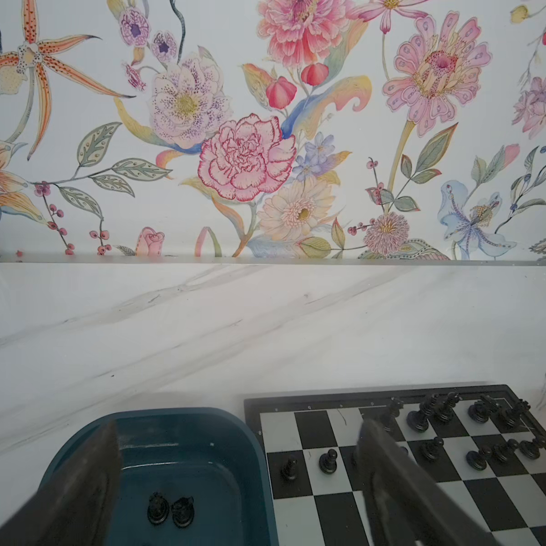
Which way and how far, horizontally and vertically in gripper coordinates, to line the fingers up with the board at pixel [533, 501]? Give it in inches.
10.4 inches to the right / 8.3 inches down

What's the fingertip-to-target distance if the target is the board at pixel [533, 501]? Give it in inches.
13.8 inches

